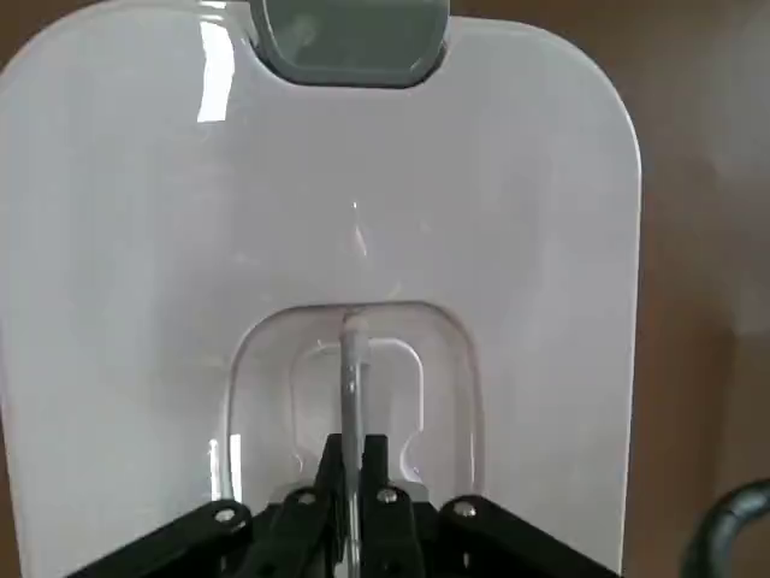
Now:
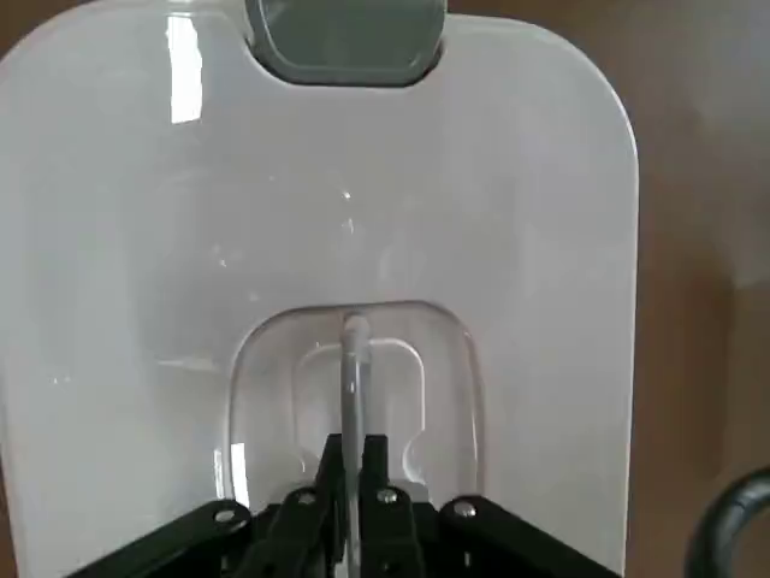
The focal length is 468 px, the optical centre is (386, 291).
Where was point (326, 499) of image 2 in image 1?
on the gripper
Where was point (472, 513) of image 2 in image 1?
on the gripper
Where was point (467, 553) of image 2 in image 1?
on the gripper
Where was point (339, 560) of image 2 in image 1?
on the gripper
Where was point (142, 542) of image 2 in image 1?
on the gripper
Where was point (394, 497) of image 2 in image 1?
on the gripper
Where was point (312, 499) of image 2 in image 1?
on the gripper
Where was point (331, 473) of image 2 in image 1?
on the gripper
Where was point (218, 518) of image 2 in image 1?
on the gripper
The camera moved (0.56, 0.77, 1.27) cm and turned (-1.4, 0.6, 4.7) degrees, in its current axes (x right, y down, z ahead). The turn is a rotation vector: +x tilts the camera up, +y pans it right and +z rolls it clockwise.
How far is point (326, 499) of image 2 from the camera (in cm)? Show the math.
Match in image 1: it moves with the camera, so can't triangulate
Estimated depth ≈ 11.0 cm
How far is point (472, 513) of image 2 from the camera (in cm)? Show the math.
Match in image 1: it moves with the camera, so can't triangulate
Estimated depth ≈ 9.9 cm
